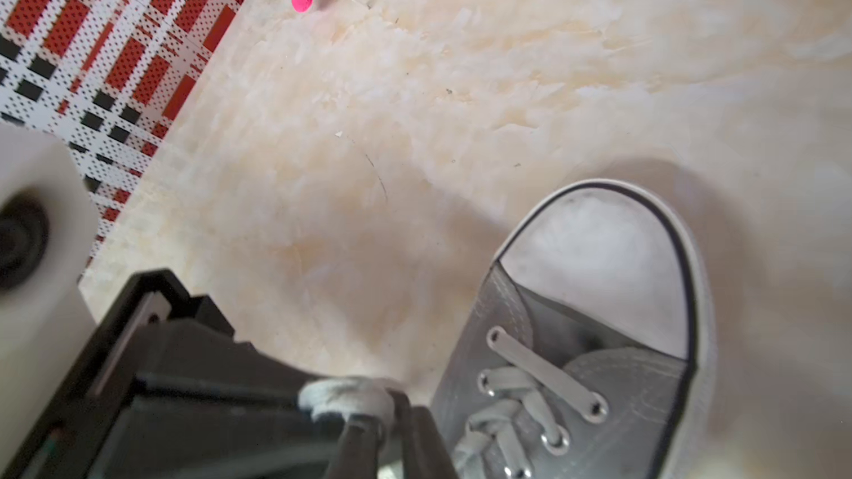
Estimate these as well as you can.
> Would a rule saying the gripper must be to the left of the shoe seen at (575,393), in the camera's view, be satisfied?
yes
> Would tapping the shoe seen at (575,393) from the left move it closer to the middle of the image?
no
